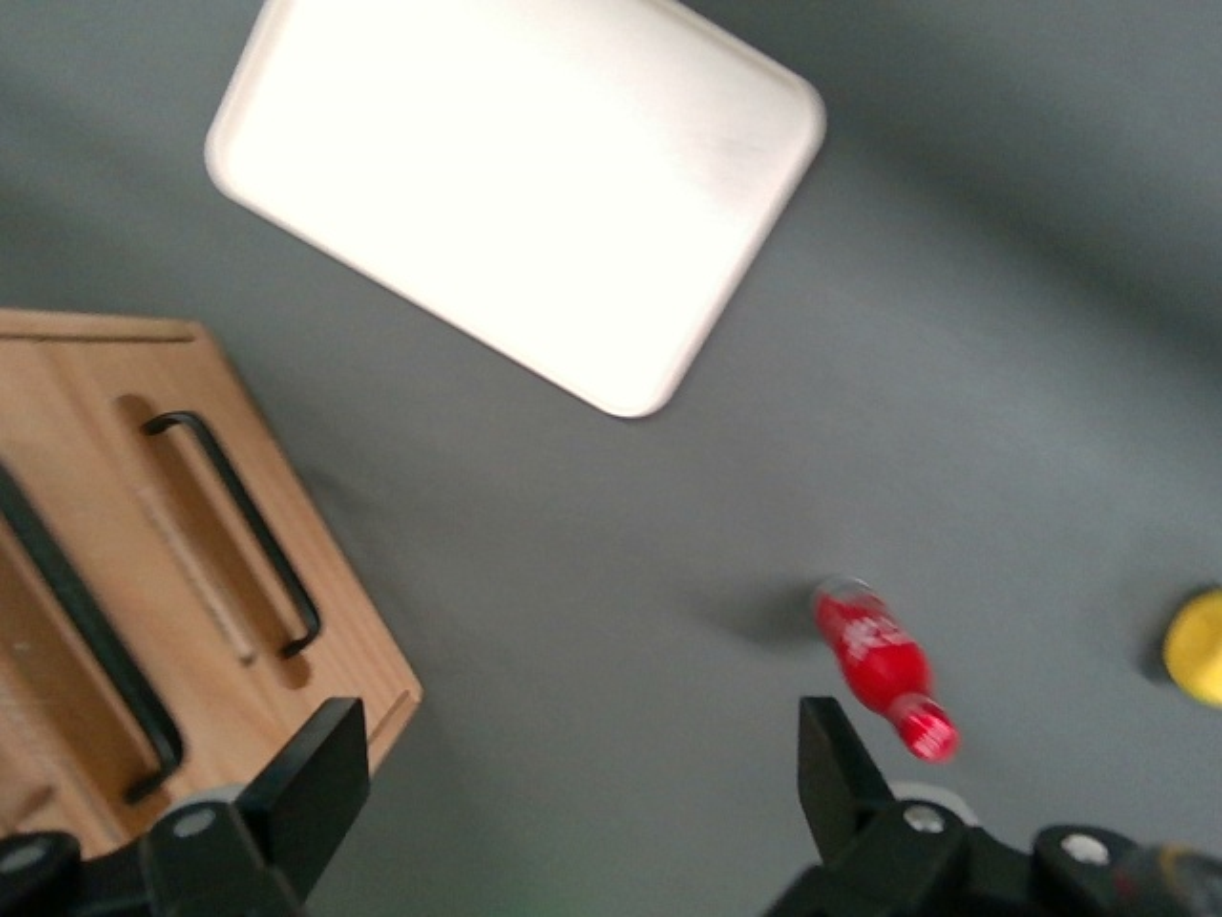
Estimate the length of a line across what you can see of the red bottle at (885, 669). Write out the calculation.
Actual size ≈ 5.0 cm
Endpoints: (856, 692), (919, 645)
Apparent size = sqrt((919 - 856)^2 + (692 - 645)^2) = 79 px
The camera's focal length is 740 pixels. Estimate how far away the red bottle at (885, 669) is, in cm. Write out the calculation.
Depth = focal length * actual size / apparent size = 740 * 5.0 / 79 = 46.8 cm
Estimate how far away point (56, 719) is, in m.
0.306
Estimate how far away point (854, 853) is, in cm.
9.1
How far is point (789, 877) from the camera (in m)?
0.625
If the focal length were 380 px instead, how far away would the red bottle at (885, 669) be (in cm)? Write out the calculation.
Depth = focal length * actual size / apparent size = 380 * 5.0 / 79 = 24.1 cm
